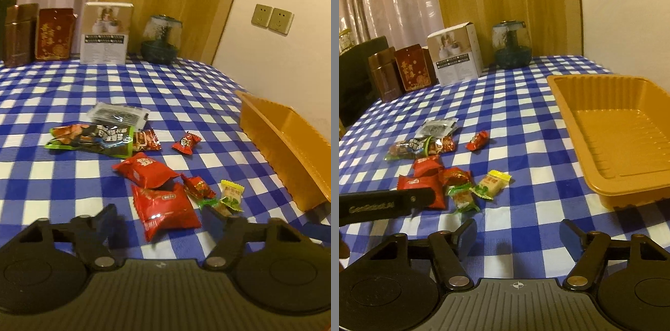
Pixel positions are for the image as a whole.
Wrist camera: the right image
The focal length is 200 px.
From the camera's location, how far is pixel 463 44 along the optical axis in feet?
1.702

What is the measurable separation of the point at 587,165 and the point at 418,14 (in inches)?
66.42

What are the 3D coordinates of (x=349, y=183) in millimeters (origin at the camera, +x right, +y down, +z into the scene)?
(-305, 30, 310)

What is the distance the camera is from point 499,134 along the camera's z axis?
328 mm

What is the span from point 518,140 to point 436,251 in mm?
248

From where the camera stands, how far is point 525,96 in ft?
1.402

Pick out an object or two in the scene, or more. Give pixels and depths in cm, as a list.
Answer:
- yellow-topped candy (494, 185): 23.2 cm
- orange tray (613, 174): 22.3 cm

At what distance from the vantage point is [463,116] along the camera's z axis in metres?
0.405

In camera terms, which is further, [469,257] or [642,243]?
[469,257]

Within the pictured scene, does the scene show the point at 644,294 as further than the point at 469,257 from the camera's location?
No

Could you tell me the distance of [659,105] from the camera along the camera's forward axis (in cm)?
26.3

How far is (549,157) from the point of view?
0.870ft

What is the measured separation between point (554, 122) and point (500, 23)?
1.464ft

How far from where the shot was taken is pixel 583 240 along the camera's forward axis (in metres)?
0.089

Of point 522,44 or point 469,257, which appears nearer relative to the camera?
point 469,257

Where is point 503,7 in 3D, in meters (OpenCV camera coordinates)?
(-0.014, -0.558, 0.552)

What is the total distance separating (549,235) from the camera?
182 millimetres

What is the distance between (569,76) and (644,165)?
0.656 ft
